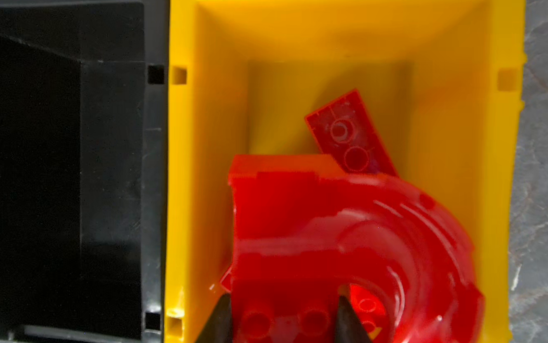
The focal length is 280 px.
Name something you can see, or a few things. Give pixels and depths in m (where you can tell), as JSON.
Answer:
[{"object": "red curved lego", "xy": [332, 228]}, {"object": "red brick", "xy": [350, 133], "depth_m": 0.145}]

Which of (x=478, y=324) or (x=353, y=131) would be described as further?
(x=353, y=131)

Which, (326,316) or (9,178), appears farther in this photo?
(9,178)

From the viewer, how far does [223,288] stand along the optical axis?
0.137 meters

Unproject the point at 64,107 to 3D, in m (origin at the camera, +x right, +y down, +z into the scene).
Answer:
(-0.137, -0.040, 0.184)

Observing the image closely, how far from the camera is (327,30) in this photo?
0.115 metres

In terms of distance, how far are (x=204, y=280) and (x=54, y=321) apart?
11.4cm

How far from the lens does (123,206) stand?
7.82 inches

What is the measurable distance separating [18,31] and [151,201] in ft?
0.363

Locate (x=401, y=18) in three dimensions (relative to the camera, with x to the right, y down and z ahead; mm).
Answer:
(49, -55, 100)

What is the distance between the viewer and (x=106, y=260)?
20.5cm

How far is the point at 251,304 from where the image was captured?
0.259ft

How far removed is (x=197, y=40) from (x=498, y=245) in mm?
123

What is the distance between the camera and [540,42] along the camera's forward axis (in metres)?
0.145

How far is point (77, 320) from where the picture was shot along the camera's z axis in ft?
0.556

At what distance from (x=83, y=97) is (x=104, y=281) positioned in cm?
12.2

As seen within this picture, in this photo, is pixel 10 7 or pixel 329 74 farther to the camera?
pixel 329 74

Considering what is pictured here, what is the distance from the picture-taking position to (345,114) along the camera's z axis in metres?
0.145
